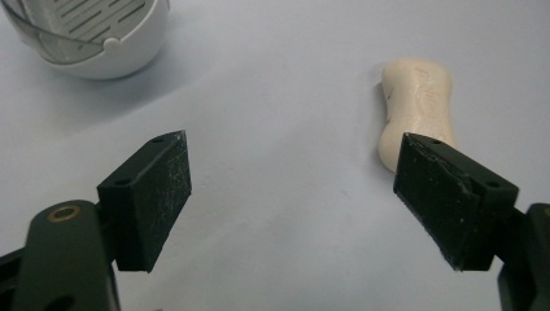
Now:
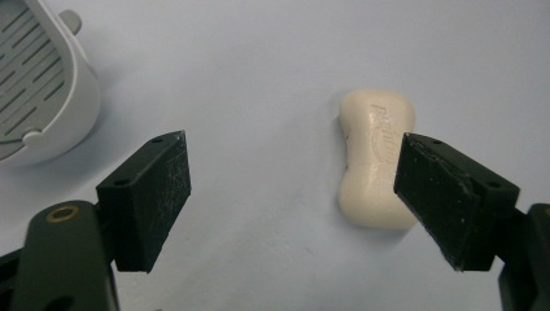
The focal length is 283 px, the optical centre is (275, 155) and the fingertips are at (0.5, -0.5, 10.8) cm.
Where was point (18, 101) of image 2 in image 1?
[94, 21]
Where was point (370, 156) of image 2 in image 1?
[413, 109]
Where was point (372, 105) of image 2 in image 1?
[417, 68]
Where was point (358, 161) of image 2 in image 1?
[400, 114]
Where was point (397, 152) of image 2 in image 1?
[438, 109]
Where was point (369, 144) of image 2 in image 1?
[413, 99]
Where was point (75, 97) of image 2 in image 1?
[151, 18]
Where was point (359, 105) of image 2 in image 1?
[402, 70]
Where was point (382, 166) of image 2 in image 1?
[424, 119]
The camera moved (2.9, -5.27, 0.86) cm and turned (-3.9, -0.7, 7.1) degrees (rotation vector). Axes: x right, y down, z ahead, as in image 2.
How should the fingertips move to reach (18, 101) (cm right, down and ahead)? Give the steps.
Same point in image 1: (94, 21)
Lens distortion: small
Without the rotation = (94, 21) rotated by (3.9, 0.7, -7.1) degrees = (76, 22)
Disparity in y = 22 − 101 = -79 px
Pixels from centre = 22 − 155 = -133 px
Depth = (focal length × move down − pixels from centre × move ahead) ÷ disparity = (283 × (-5.27) − (-133) × 0.86) ÷ (-79) = (-1491.41 − (-114.38)) ÷ (-79) = -1377.03 ÷ (-79) = 17.4 cm
Right of the camera ≈ -16.0 cm
Down from the camera ≈ -3.4 cm
From the fingertips = (right, down, depth) − fingertips = (-16.0, -3.4, 17.4) − (0.5, -0.5, 10.8) = (-16.5, -2.9, 6.6) cm
Between the fingers? no
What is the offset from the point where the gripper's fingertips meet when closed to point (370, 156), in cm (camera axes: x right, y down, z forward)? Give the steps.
Same point in image 1: (413, 109)
Lens distortion: small
Without the rotation = (413, 109) rotated by (3.9, 0.7, -7.1) degrees = (411, 71)
Disparity in y = 71 − 156 = -85 px
Pixels from centre = 71 − 155 = -84 px
Depth = (focal length × move down − pixels from centre × move ahead) ÷ disparity = (283 × (-5.27) − (-84) × 0.86) ÷ (-85) = (-1491.41 − (-72.24)) ÷ (-85) = -1419.17 ÷ (-85) = 16.7 cm
Right of the camera = (x − centre x) × depth ÷ focal length = (370 − 275) × 16.7 ÷ 283 = 5.6 cm
Down from the camera = (y − centre y) × depth ÷ focal length = (156 − 155) × 16.7 ÷ 283 = 0.1 cm
From the fingertips = (right, down, depth) − fingertips = (5.6, 0.1, 16.7) − (0.5, -0.5, 10.8) = (5.1, 0.6, 5.9) cm
Between the fingers? no
